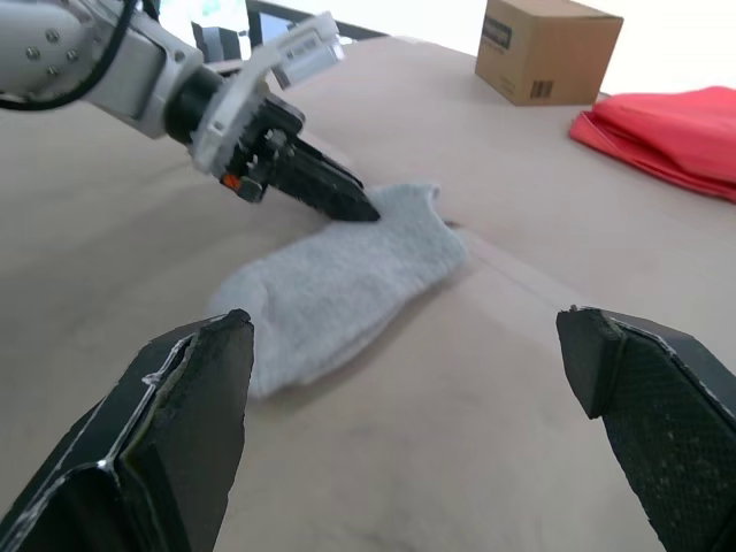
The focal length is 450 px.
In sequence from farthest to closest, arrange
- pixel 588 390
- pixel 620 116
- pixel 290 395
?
pixel 620 116 > pixel 290 395 > pixel 588 390

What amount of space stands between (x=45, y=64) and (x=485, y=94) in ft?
1.426

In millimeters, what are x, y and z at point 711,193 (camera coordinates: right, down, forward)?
(271, -65, 347)

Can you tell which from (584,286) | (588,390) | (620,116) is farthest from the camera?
(620,116)

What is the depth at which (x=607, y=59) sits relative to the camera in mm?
475

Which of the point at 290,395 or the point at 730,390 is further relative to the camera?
the point at 290,395

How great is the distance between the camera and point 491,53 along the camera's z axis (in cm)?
54.4

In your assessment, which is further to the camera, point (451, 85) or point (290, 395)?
point (451, 85)

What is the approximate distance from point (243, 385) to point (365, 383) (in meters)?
0.110

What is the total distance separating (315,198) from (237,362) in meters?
0.207

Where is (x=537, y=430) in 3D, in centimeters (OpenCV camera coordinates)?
(6.9, 6.2, 18.0)

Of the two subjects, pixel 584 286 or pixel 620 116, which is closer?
pixel 584 286

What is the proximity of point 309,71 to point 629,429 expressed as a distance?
25.3cm

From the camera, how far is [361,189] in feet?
0.986

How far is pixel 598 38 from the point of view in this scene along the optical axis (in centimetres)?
46.2

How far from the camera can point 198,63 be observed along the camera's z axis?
0.268 meters

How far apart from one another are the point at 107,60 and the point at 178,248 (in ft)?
0.351

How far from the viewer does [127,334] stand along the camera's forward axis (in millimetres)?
217

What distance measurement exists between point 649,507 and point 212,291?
215 millimetres

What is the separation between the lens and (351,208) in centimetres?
28.9

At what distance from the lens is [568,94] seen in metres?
0.496

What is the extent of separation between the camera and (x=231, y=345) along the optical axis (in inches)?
3.39

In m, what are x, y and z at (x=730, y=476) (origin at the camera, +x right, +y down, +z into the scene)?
(0.048, 0.026, 0.058)
